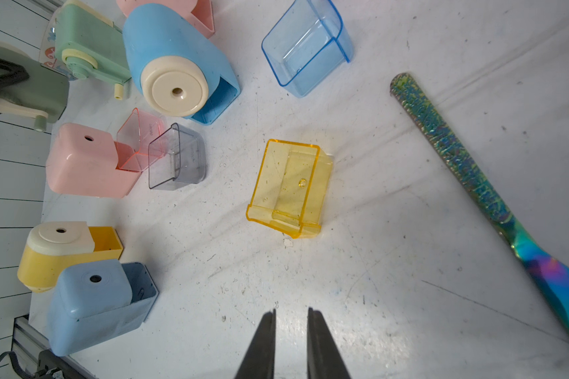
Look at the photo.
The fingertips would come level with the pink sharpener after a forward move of seventeen centimetres.
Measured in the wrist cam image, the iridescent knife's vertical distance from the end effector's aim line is four centimetres up.
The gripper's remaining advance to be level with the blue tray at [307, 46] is seventeen centimetres.
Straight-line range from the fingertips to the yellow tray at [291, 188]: eleven centimetres.
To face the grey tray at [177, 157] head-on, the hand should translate twelve centimetres to the left and two centimetres up.
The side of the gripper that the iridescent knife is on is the right.
